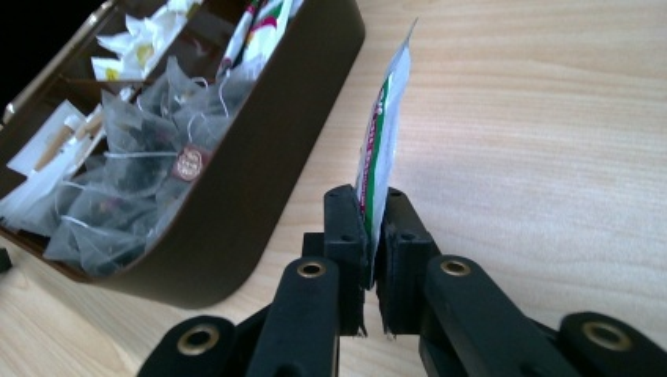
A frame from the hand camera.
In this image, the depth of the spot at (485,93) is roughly 19.1 centimeters.
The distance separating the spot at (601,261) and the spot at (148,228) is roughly 20.3 centimeters.
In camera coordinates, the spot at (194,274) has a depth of 16.3 centimeters.
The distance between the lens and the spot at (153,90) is 22.0 centimeters.
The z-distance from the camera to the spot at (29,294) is 26.1 centimeters.
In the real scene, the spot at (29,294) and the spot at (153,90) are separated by 19.1 centimeters, point to point.
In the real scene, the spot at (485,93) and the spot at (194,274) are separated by 18.1 centimeters, point to point.
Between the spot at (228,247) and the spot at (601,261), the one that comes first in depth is the spot at (601,261).
